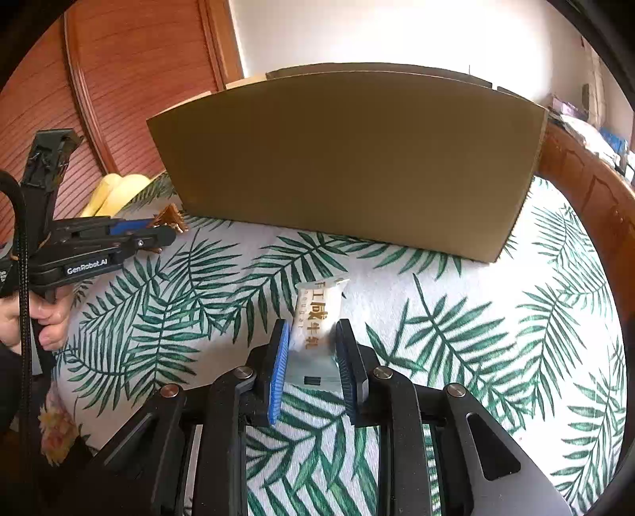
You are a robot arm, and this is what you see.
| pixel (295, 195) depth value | 17.5 cm |
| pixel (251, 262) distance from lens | 18.7 cm |
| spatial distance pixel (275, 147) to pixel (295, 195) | 4.1 cm |
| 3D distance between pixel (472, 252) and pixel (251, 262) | 16.8 cm |
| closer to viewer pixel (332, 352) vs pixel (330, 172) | pixel (332, 352) |
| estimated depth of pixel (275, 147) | 14.6 cm |
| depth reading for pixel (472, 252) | 15.0 cm |
